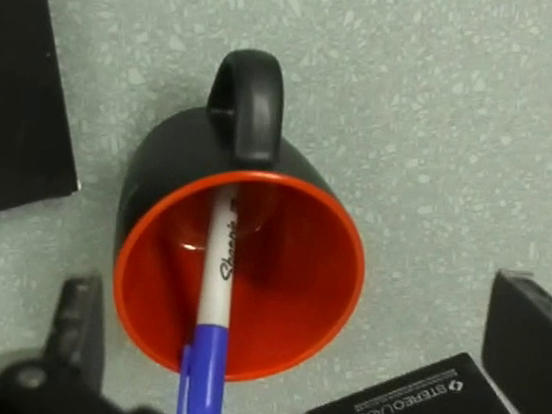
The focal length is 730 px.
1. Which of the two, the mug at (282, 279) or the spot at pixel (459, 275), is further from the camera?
the spot at pixel (459, 275)
